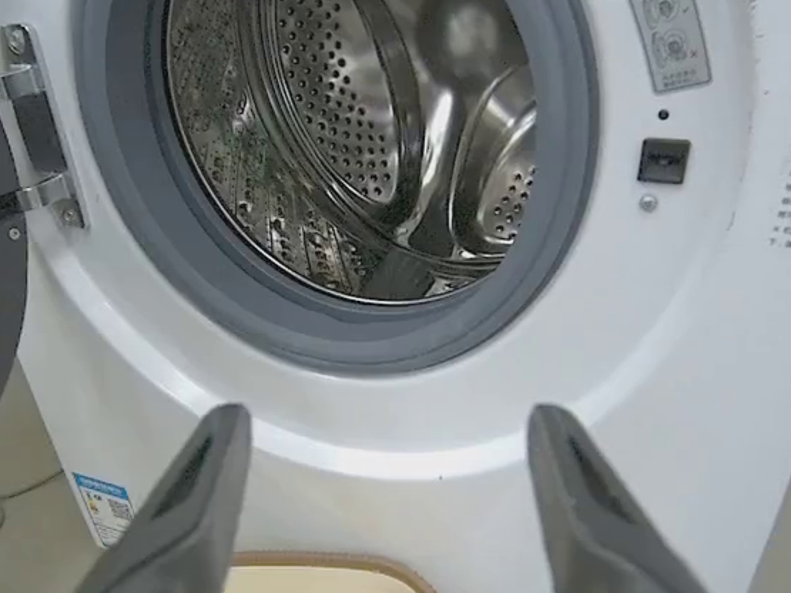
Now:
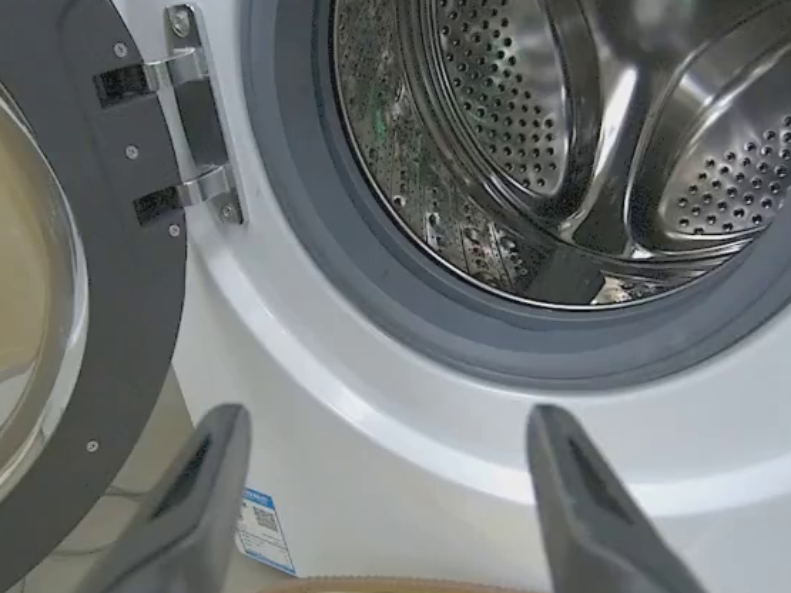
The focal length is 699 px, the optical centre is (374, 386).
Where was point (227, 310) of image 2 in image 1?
[69, 306]
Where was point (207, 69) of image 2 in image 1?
[43, 84]
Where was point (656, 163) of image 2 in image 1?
[472, 175]
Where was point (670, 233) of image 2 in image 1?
[488, 237]
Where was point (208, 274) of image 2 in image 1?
[50, 273]
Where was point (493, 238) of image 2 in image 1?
[335, 242]
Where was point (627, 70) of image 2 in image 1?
[444, 93]
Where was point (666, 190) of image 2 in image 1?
[482, 199]
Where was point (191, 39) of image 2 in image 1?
[27, 56]
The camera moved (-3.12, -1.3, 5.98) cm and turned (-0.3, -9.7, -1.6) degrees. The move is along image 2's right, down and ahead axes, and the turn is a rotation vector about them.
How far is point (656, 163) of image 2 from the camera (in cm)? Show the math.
In image 1: (472, 175)
Lens distortion: small
Corrected for the turn = (472, 175) rotated by (0.3, 9.7, 1.6) degrees = (603, 167)
Shift in x = 603 − 656 = -53 px
Pixels from centre = 603 − 374 = 229 px
Depth = (focal length × move right − pixels from centre × move ahead) / shift = (699 × (-3.12) − 229 × 5.98) / (-53) = (-2180.88 − 1369.42) / (-53) = -3550.3 / (-53) = 67.0 cm
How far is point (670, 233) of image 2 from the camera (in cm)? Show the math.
In image 1: (488, 237)
Lens distortion: small
Corrected for the turn = (488, 237) rotated by (0.3, 9.7, 1.6) degrees = (619, 232)
Shift in x = 619 − 670 = -51 px
Pixels from centre = 619 − 374 = 245 px
Depth = (focal length × move right − pixels from centre × move ahead) / shift = (699 × (-3.12) − 245 × 5.98) / (-51) = (-2180.88 − 1465.1) / (-51) = -3645.98 / (-51) = 71.5 cm
